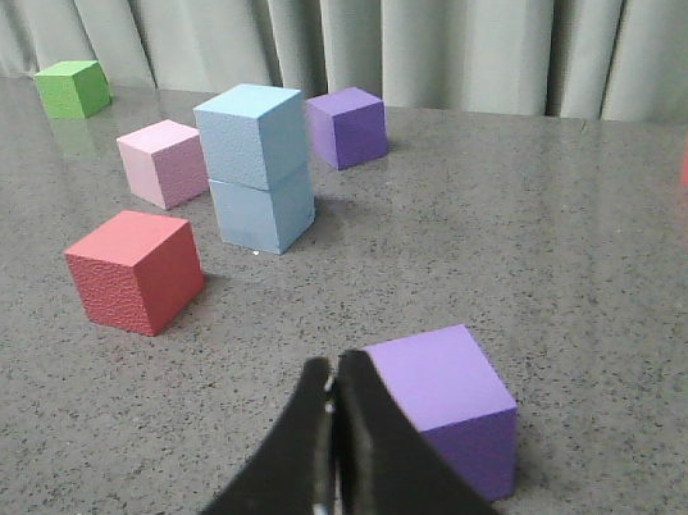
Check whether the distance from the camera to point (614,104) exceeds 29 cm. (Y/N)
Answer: Y
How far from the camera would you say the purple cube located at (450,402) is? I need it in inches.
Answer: 11.4 in
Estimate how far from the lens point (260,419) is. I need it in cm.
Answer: 37.1 cm
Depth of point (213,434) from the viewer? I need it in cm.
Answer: 36.5 cm
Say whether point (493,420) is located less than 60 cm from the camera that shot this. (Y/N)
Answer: Y
